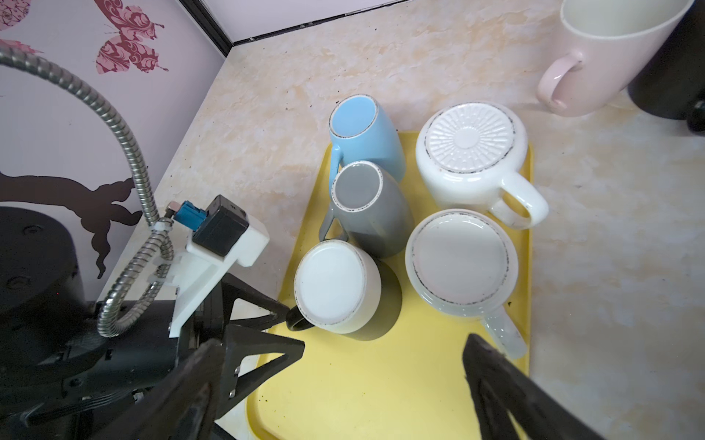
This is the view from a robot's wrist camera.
Relative to the pink mug near (632,35), is a rightward gripper move in the camera view a move toward or away from it?
Toward.

Suppose this photo were printed on window glass so it reads correctly from indoors. Seen from outdoors, is the pink mug near (632,35) to the right or left of the grey mug near (370,209)?
Left.

